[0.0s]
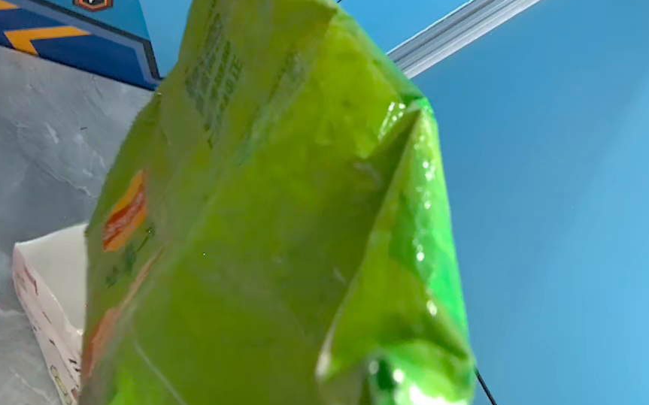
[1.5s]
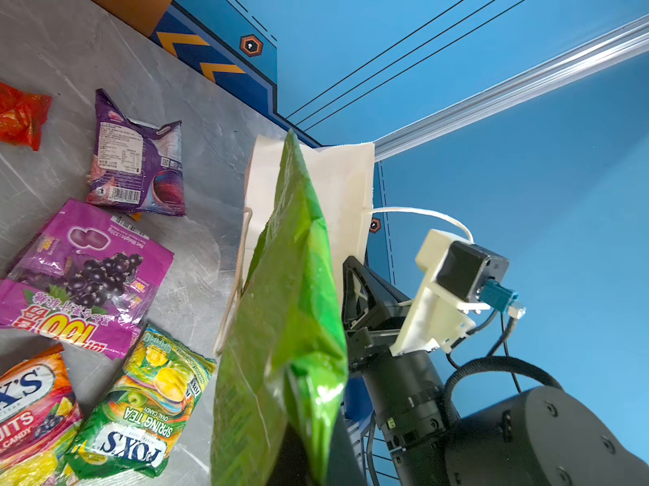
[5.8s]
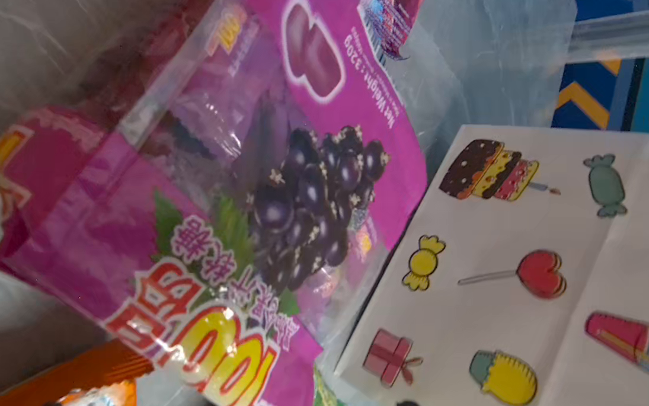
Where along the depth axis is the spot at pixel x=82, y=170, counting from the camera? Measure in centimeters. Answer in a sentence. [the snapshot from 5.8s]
The camera depth at the spot at pixel x=82, y=170 is 7.6 centimetres.
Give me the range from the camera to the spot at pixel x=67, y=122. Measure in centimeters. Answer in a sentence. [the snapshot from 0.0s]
The spot at pixel x=67, y=122 has a depth from the camera of 68.7 centimetres.
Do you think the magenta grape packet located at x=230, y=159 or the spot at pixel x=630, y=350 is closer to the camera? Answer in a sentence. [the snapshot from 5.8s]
The magenta grape packet located at x=230, y=159 and the spot at pixel x=630, y=350 differ in depth, and the closer of them is the magenta grape packet located at x=230, y=159.
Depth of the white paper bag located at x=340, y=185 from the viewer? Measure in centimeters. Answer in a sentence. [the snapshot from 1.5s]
From the lens, the white paper bag located at x=340, y=185 is about 28.0 centimetres away.
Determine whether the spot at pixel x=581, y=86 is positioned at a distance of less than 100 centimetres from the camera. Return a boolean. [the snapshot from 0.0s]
True
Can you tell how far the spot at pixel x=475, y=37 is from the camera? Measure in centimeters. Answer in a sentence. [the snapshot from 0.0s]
The camera is separated from the spot at pixel x=475, y=37 by 81.8 centimetres.
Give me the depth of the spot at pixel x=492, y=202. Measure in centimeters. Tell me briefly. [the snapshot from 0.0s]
The depth of the spot at pixel x=492, y=202 is 78.6 centimetres.
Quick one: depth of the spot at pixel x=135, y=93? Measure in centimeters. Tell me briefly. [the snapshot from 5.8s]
The depth of the spot at pixel x=135, y=93 is 8.6 centimetres.
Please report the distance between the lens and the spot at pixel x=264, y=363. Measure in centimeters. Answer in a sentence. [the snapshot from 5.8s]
The spot at pixel x=264, y=363 has a depth from the camera of 12.4 centimetres.
